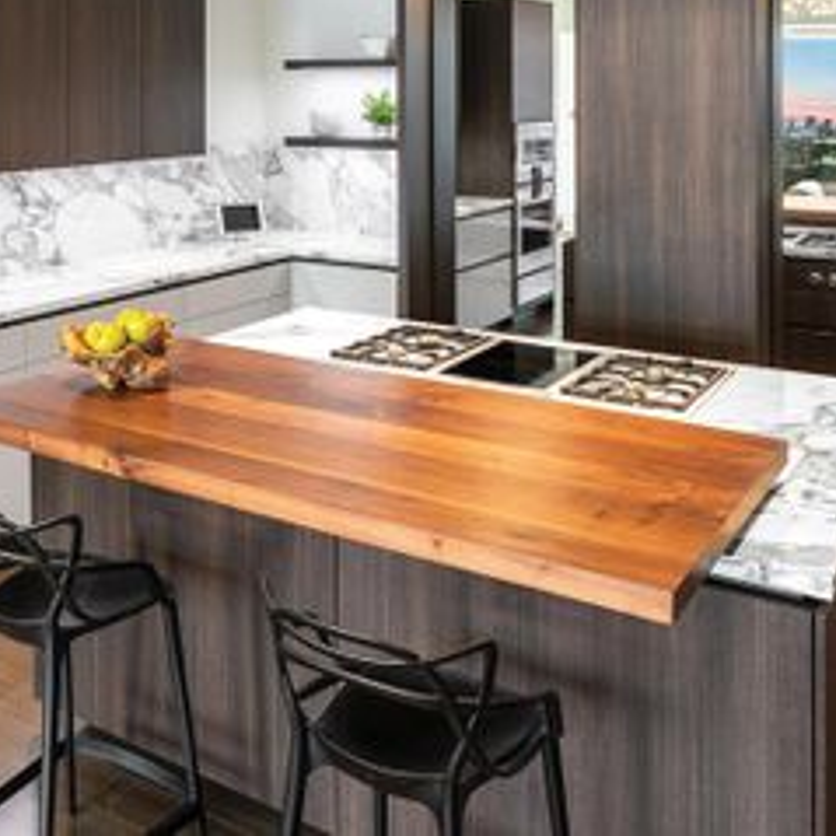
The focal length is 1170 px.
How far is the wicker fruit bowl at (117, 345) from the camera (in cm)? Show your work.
Edges: (60, 341), (174, 341)
Actual size ≈ 27.0 cm
Size in the image = 174 − 60 = 114 px
Distance from the camera = focal length × actual size / size in the image = 1170 × 27.0 / 114 = 277.1 cm
